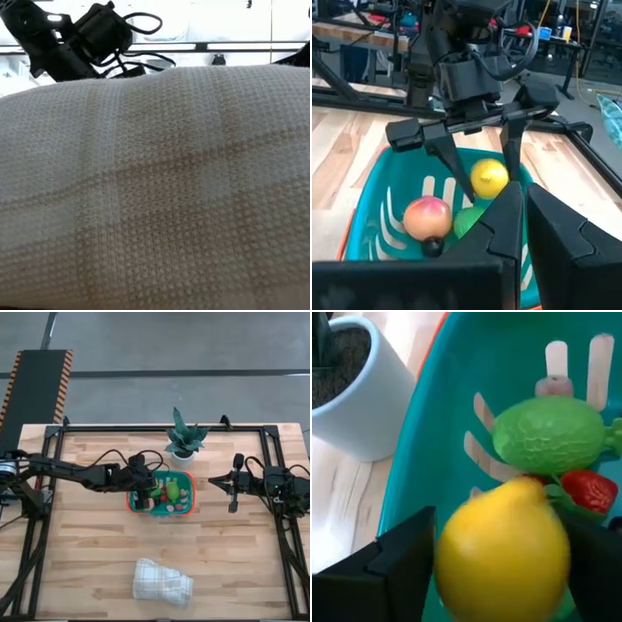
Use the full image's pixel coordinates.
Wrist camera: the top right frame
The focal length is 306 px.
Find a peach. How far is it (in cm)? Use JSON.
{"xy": [427, 220], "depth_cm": 39.2}
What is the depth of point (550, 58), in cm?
383.3
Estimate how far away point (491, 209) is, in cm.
8.3
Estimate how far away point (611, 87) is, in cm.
466.2
